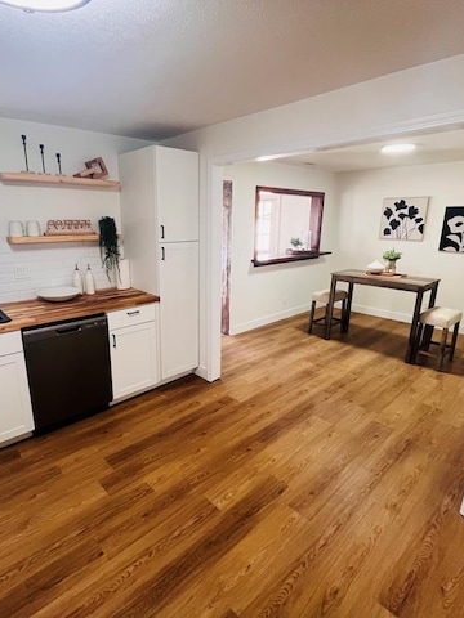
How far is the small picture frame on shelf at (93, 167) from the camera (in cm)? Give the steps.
Opposite edges: (74, 176), (105, 164)
True span: about 29.3 cm
Span in the image = sqrt((105 - 74)^2 + (176 - 164)^2) = 33 px
Focal length: about 330 px
Depth = focal length * true span / span in the image = 330 * 29.3 / 33 = 293.0 cm
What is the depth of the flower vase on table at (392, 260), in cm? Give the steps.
Opposite edges: (392, 248), (392, 275)
True span: about 34.2 cm
Span in the image = 275 - 248 = 27 px
Depth = focal length * true span / span in the image = 330 * 34.2 / 27 = 418.0 cm
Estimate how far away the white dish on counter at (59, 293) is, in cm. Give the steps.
Opposite edges: (37, 297), (81, 292)
True span: about 38.1 cm
Span in the image = sqrt((81 - 37)^2 + (297 - 292)^2) = 44 px
Depth = focal length * true span / span in the image = 330 * 38.1 / 44 = 285.8 cm
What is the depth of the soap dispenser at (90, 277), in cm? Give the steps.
Opposite edges: (88, 263), (89, 294)
True span: about 28.5 cm
Span in the image = sqrt((89 - 88)^2 + (294 - 263)^2) = 31 px
Depth = focal length * true span / span in the image = 330 * 28.5 / 31 = 303.4 cm
